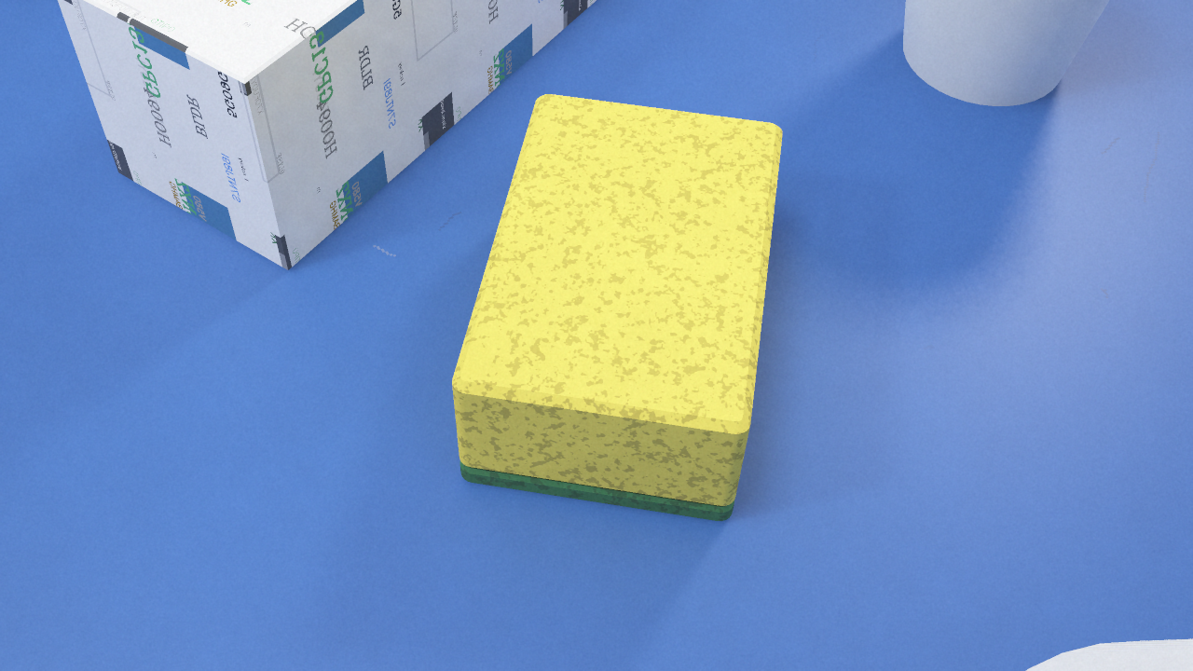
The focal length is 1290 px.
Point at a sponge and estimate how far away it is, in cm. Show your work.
Pixel: (622, 309)
Edges: (482, 280), (761, 324)
Span in pixels = √((761 − 482)² + (324 − 280)²) = 282 px
True span ≈ 6.8 cm
Depth = focal length × true span ÷ span in pixels = 1290 × 6.8 ÷ 282 = 31.1 cm
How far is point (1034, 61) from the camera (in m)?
0.402
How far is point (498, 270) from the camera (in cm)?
31.4
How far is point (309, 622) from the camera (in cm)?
29.7
